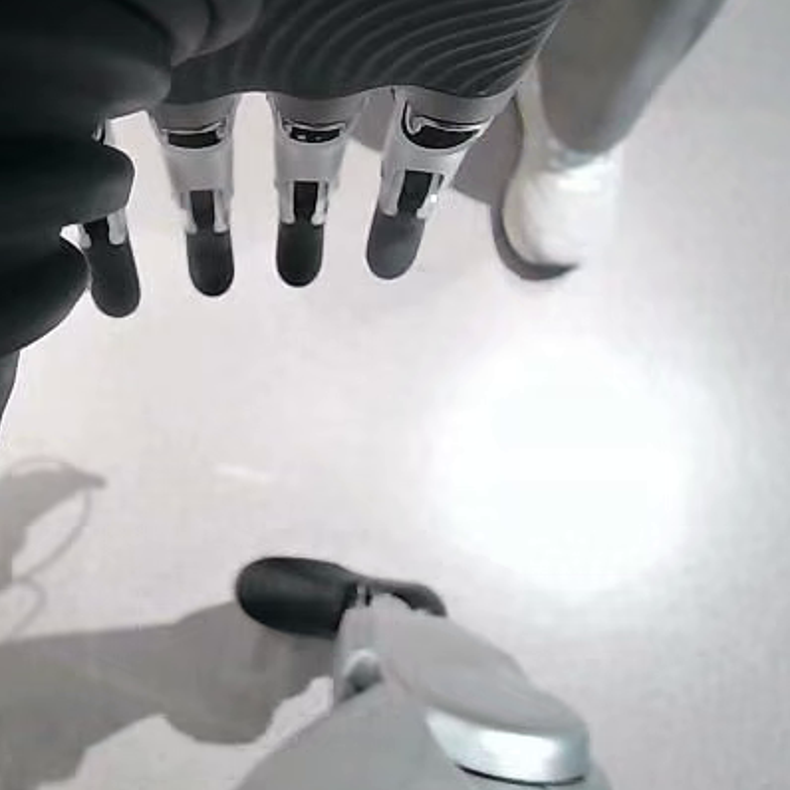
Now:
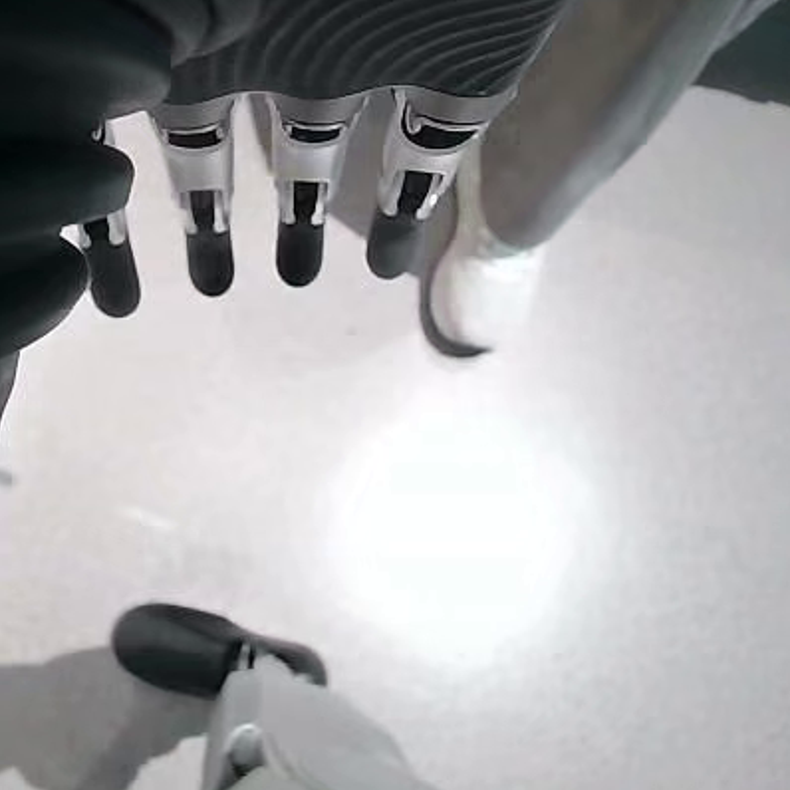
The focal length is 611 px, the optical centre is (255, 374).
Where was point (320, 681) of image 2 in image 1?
[438, 614]
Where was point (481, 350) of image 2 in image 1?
[566, 267]
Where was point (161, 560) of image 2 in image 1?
[269, 516]
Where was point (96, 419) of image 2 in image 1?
[188, 392]
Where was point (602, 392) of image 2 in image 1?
[705, 291]
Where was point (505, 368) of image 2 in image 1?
[595, 282]
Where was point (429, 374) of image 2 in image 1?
[512, 299]
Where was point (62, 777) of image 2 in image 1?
[206, 721]
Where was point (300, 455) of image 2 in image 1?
[389, 400]
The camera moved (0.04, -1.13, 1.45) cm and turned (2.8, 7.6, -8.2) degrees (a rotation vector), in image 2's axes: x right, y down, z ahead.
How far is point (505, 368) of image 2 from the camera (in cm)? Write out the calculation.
In image 1: (595, 282)
Lens distortion: small
Corrected for the turn = (595, 282) rotated by (-2.8, -7.6, 8.2) degrees = (501, 358)
Shift in y = 358 - 368 = -10 px
Pixels from centre = 358 - 374 = -16 px
Depth = (focal length * move down - pixels from centre * move ahead) / shift = (611 * (-1.13) - (-16) * 1.45) / (-10) = (-690.43 - (-23.2)) / (-10) = -667.23 / (-10) = 66.7 cm
